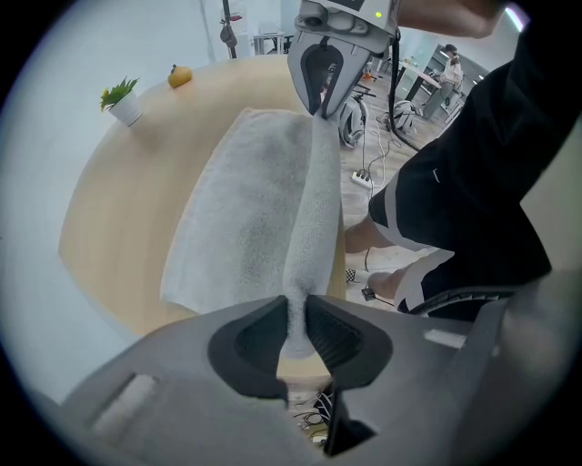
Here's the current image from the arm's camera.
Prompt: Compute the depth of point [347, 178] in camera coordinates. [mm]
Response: 1033 millimeters

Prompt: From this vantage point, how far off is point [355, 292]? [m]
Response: 0.804 meters

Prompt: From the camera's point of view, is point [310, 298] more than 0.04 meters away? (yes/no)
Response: Yes

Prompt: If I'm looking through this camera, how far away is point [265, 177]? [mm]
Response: 151 millimeters

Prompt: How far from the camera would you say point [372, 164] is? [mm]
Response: 1093 millimeters

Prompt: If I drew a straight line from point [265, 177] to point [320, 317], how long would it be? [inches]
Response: 5.8 inches

